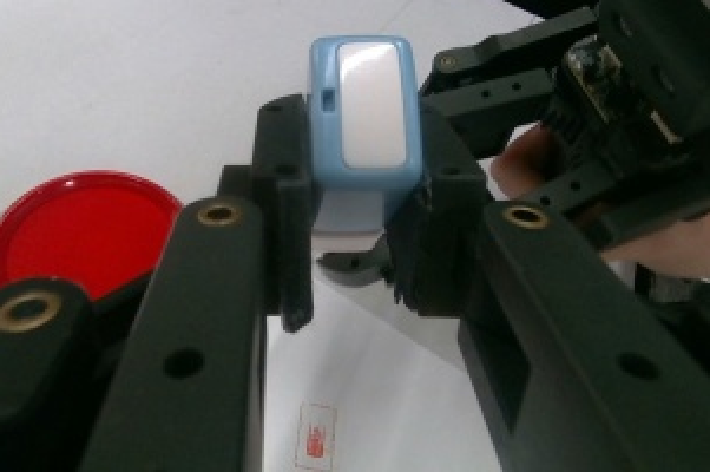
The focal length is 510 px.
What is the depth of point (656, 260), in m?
0.176
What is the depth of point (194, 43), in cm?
31.7
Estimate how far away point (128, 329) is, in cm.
7.5
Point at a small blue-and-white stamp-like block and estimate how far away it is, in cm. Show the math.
Position in the image: (362, 76)
Edges: (361, 35), (369, 238)
Size in the image = √((369 - 361)² + (238 - 35)²) = 203 px
Physical size ≈ 4.0 cm
Depth = focal length × physical size / size in the image = 510 × 4.0 / 203 = 10.0 cm
